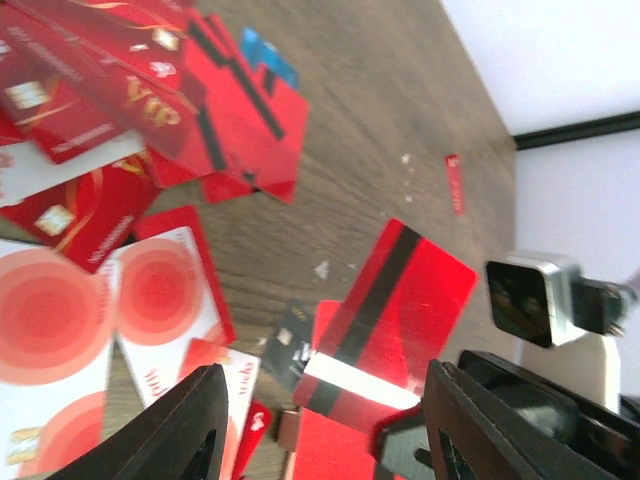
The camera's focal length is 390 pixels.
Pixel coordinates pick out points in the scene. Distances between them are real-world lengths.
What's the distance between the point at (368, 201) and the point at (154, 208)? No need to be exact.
0.21 meters

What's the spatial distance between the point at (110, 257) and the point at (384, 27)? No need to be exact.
0.37 meters

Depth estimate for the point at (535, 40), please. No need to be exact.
0.64 meters

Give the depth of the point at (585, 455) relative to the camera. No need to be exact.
0.17 meters

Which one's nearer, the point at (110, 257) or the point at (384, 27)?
the point at (110, 257)

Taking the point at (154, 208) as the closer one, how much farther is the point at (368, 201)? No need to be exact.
0.17 meters

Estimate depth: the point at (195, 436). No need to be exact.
0.07 meters

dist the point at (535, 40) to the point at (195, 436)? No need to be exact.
0.77 meters

